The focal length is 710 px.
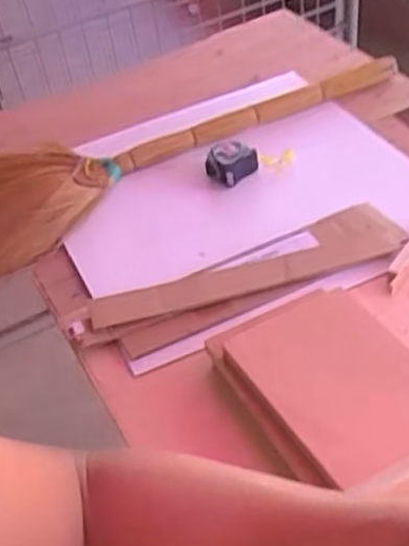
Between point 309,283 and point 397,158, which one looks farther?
point 397,158

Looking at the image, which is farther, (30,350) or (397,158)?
(30,350)

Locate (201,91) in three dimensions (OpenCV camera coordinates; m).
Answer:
(-0.001, -0.290, 1.253)

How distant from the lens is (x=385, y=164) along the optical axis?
984mm

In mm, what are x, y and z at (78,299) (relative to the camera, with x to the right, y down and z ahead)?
(-149, 36, 863)

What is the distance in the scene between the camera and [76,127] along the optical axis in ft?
4.105

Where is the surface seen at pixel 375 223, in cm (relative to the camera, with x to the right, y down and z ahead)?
(21.4, -5.7, 89.8)

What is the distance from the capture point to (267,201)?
0.975 metres

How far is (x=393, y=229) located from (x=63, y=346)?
1091 millimetres

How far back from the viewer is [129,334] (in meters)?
0.800

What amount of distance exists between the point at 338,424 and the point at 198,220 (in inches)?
16.07

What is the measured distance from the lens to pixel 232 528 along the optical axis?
0.327m

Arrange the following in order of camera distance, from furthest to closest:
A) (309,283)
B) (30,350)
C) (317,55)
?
(30,350)
(317,55)
(309,283)

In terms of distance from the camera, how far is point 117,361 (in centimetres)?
79.1

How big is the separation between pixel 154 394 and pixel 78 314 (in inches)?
5.40

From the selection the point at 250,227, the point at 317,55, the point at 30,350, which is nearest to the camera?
the point at 250,227

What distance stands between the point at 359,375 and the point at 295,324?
0.095 metres

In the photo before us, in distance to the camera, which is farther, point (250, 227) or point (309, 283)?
point (250, 227)

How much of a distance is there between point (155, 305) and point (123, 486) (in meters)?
0.470

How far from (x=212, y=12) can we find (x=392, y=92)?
644 mm

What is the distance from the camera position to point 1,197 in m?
1.044

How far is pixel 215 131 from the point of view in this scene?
1.100m

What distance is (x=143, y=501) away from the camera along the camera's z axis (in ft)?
1.126
